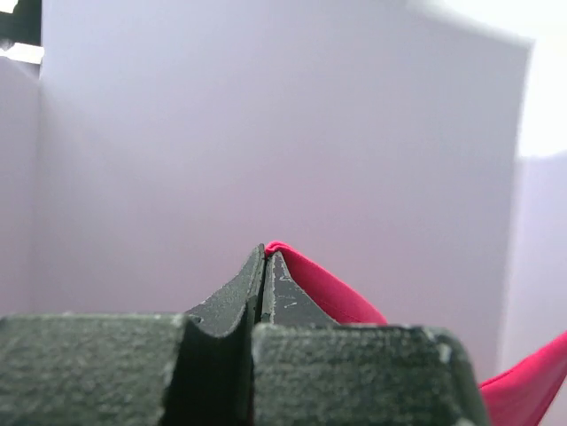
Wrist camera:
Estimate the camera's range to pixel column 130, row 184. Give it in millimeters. I'd say 729 mm.
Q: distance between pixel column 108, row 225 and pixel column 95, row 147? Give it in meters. Estimated: 0.163 m.
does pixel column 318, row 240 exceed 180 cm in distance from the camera no
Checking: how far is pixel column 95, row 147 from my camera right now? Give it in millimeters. I'd estimate 709 mm.
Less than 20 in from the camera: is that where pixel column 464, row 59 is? no
